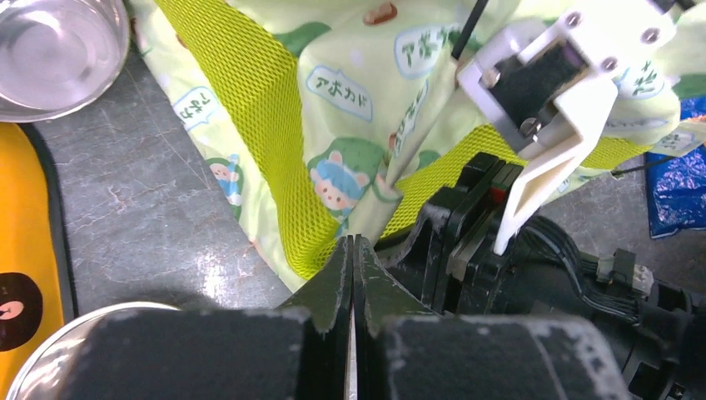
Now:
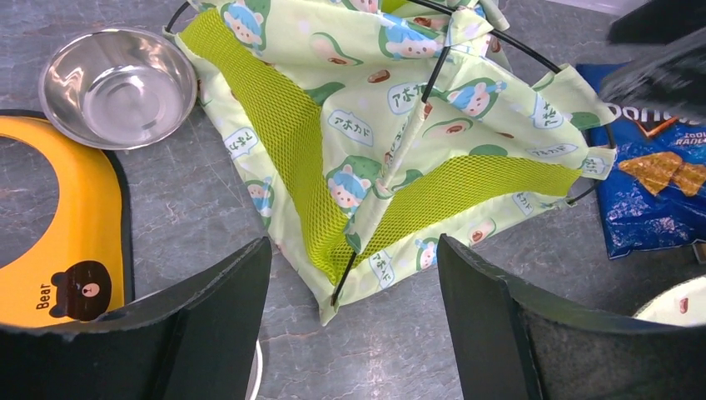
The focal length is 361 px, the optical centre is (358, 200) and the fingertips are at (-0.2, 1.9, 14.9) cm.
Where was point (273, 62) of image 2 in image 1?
out of view
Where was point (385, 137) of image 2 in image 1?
[389, 109]
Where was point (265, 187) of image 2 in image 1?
[231, 168]
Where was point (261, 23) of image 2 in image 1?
out of view
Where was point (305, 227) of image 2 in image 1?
[284, 229]
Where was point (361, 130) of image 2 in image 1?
[355, 97]
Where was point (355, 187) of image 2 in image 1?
[348, 184]
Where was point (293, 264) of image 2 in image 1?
[272, 266]
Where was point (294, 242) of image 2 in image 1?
[271, 239]
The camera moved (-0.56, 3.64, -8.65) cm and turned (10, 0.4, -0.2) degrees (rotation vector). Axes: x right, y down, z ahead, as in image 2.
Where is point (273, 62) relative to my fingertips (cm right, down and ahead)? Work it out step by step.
In image 1: out of view, so can't triangulate
Depth: about 29.8 cm
Right of the camera = (x - centre x) * depth / focal length = (273 - 358) * 29.8 / 361 = -7.0 cm
Down from the camera = (y - centre y) * depth / focal length = (62 - 200) * 29.8 / 361 = -11.4 cm
Offset = (right, down, depth) - fingertips = (-7.0, -11.4, 29.8) - (-0.2, 1.9, 14.9) = (-6.8, -13.3, 14.9) cm
Would closing now pinch that exact spot? no
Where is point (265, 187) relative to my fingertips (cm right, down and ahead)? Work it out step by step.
In image 1: (231, 168)
Lens distortion: small
Corrected for the turn = (231, 168) rotated by (-10, -0.4, 0.2) degrees = (228, 231)
Parallax in y = 231 - 187 = 44 px
Pixels from centre = 231 - 200 = 31 px
Depth = (focal length * move down - pixels from centre * move ahead) / parallax = (361 * 3.64 - 31 * (-8.65)) / 44 = (1314.04 - (-268.15)) / 44 = 1582.19 / 44 = 36.0 cm
Right of the camera = (x - centre x) * depth / focal length = (265 - 358) * 36.0 / 361 = -9.3 cm
Down from the camera = (y - centre y) * depth / focal length = (187 - 200) * 36.0 / 361 = -1.3 cm
Offset = (right, down, depth) - fingertips = (-9.3, -1.3, 36.0) - (-0.2, 1.9, 14.9) = (-9.1, -3.2, 21.1) cm
Would closing now pinch that exact spot? no
